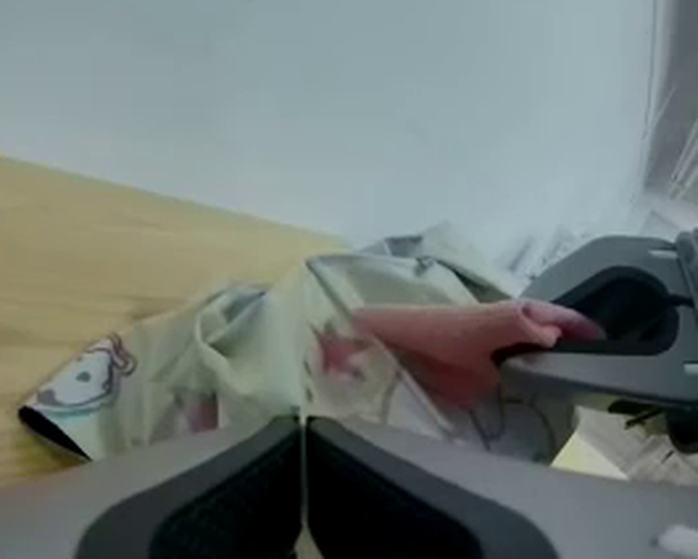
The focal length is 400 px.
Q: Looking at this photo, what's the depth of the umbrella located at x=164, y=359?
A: 19.0 cm
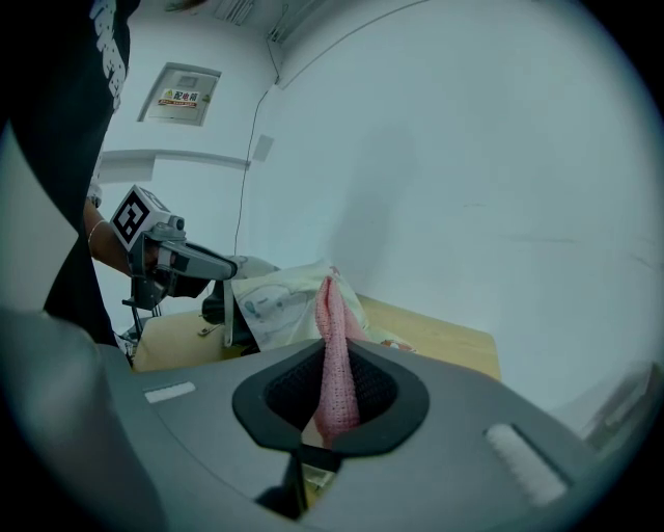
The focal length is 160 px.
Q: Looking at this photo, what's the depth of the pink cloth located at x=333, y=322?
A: 9.9 cm
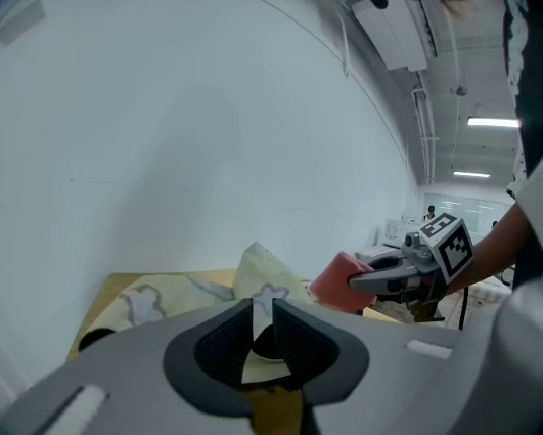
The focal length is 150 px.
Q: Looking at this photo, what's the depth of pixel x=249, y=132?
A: 50.1 cm
